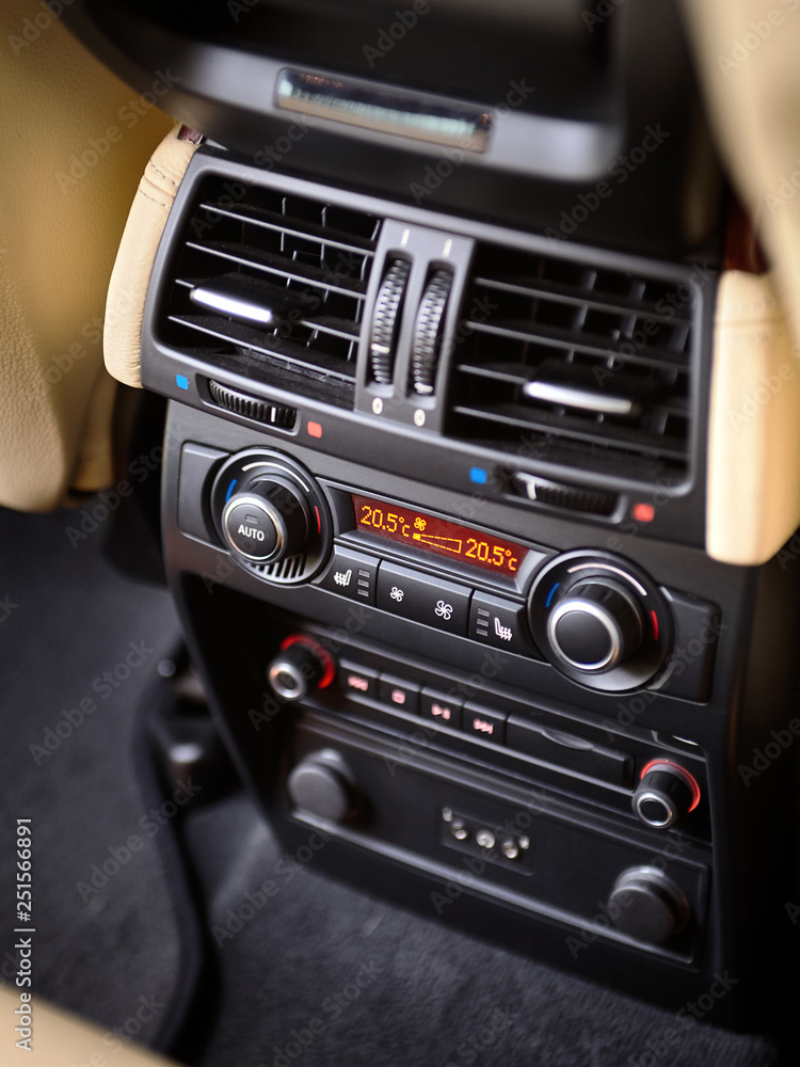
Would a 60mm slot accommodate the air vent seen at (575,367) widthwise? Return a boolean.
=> False
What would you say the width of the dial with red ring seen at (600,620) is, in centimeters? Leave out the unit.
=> 5.0
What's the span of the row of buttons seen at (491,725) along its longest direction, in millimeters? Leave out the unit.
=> 117
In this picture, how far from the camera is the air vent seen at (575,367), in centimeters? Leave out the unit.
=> 48.2
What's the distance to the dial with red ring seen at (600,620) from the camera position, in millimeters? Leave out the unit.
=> 502
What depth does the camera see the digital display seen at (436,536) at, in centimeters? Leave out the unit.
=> 54.0
